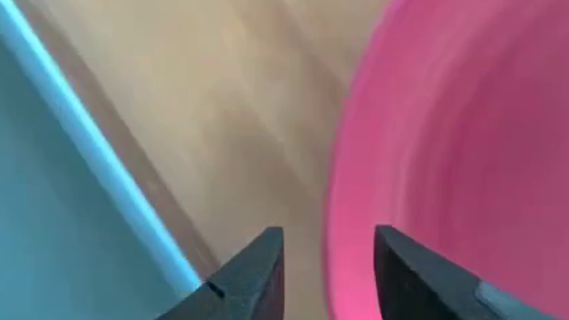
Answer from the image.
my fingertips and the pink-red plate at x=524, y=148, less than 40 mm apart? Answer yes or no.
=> No.
